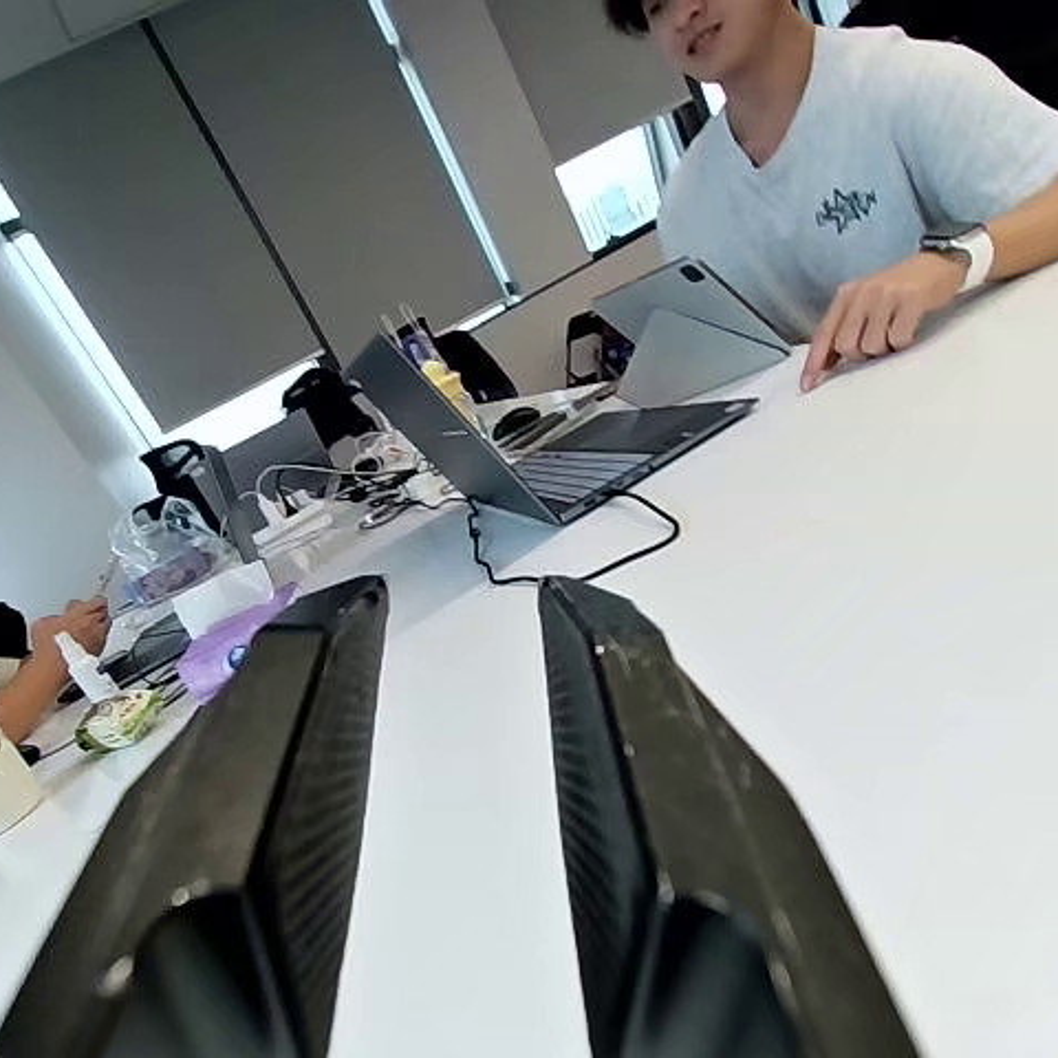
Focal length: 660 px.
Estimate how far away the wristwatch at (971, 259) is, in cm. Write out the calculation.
Physical size ≈ 5.9 cm
Edges: (945, 230), (987, 276)
Size in pixels = √((987 − 945)² + (276 − 230)²) = 62 px
Distance from the camera = focal length × physical size ÷ size in pixels = 660 × 5.9 ÷ 62 = 62.8 cm
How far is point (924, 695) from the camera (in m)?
0.272
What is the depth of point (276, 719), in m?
0.064
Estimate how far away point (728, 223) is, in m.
0.956
